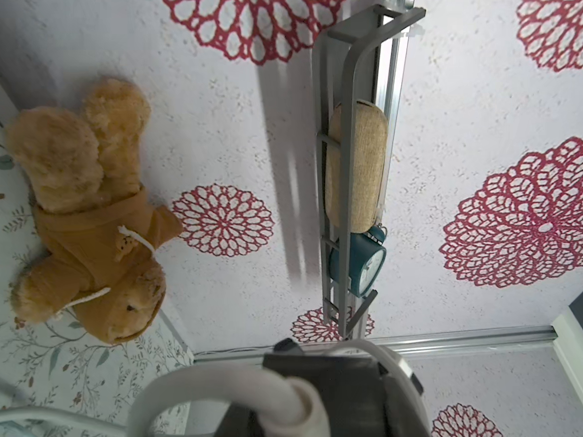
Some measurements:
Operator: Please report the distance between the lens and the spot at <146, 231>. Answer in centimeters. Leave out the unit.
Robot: 47.9
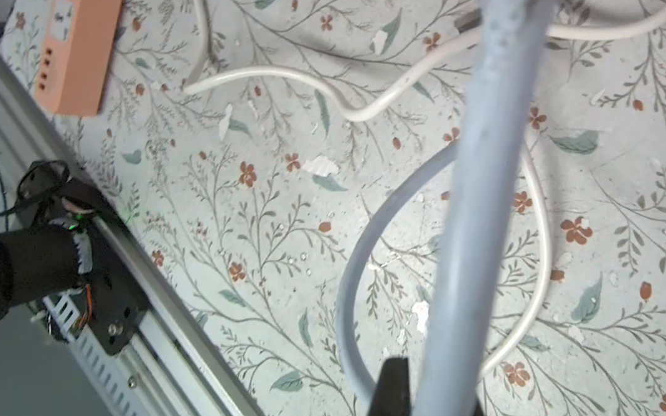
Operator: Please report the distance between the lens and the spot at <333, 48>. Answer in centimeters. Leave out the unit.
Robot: 31.1
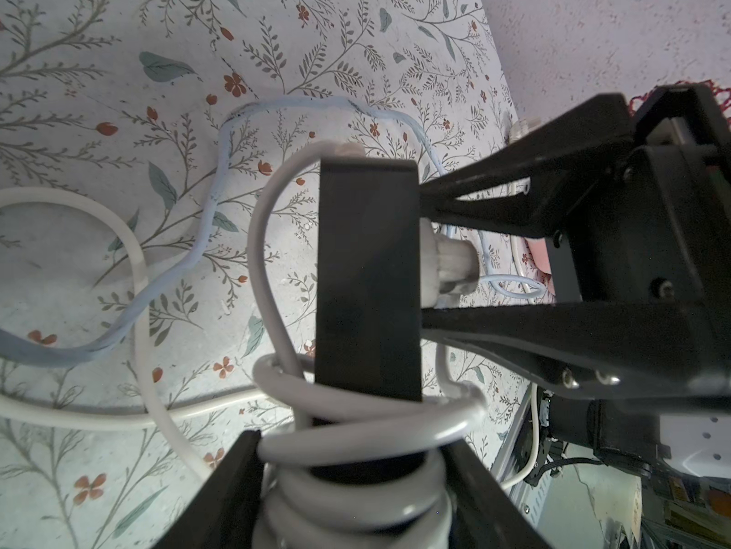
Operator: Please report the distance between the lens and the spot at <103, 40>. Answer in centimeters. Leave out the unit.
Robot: 17.2
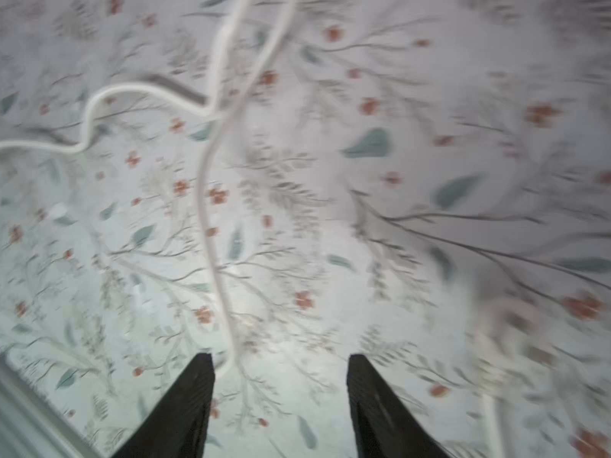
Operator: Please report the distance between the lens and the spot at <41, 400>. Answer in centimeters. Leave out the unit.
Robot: 25.7
